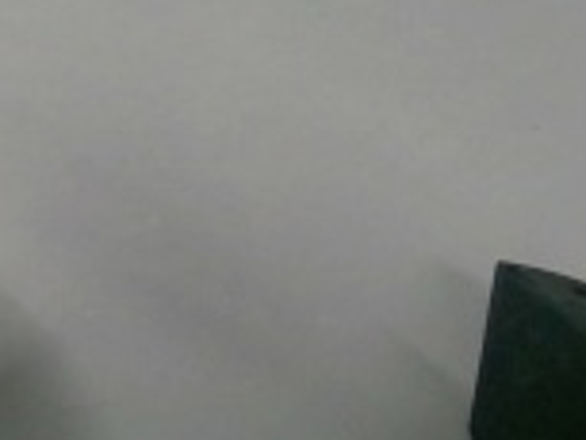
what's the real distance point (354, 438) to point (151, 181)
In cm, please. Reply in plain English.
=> The distance is about 4.7cm.
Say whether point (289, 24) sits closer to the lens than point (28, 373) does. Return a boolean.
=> False
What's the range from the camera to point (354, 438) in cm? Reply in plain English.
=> Around 10.7cm.
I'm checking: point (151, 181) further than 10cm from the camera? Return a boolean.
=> True
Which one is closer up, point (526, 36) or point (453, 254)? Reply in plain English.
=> Point (453, 254) is nearer the lens.
